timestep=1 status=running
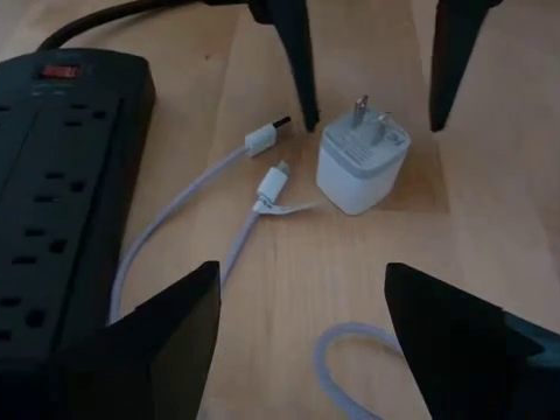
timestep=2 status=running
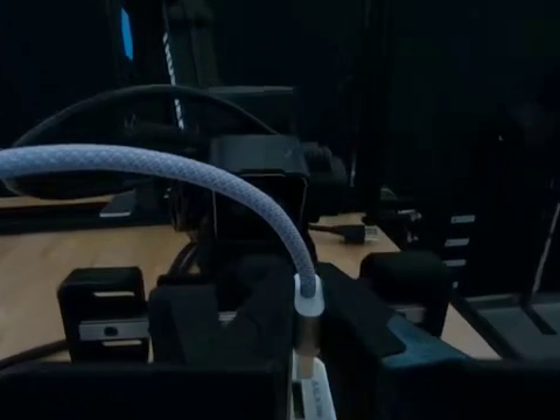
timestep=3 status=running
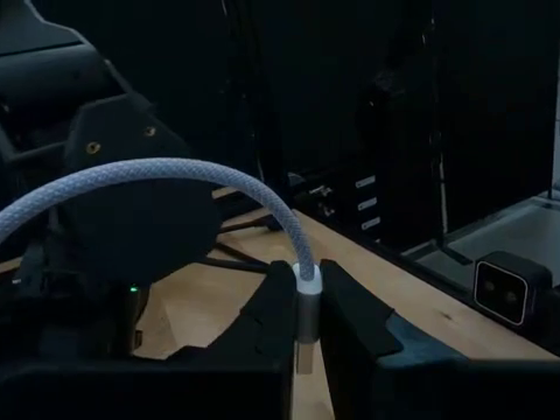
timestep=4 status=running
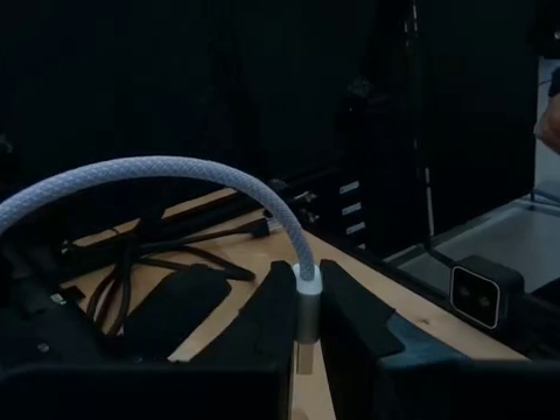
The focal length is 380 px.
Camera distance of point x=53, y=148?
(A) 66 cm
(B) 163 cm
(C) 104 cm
A
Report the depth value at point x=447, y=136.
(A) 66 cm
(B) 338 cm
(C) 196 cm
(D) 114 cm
C
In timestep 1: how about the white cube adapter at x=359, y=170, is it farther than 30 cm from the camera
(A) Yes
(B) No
B
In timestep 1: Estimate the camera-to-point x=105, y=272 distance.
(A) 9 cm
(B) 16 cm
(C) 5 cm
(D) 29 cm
B
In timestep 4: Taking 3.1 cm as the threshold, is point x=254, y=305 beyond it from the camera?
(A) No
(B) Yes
B
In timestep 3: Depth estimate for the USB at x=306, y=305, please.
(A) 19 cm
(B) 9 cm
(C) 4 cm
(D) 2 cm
B
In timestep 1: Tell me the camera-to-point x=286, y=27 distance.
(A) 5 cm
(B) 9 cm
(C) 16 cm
C
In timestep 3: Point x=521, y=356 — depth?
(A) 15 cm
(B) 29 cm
B
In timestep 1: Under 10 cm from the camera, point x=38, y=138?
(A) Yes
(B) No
B
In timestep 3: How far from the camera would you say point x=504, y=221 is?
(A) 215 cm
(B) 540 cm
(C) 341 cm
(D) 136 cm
A
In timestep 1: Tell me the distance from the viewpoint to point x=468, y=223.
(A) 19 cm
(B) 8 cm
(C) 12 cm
A
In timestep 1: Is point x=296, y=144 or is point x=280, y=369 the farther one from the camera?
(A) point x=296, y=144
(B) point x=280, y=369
A
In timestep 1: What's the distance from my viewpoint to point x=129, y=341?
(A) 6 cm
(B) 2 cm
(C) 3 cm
A
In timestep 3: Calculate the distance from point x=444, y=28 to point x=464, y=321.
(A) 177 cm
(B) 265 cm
A
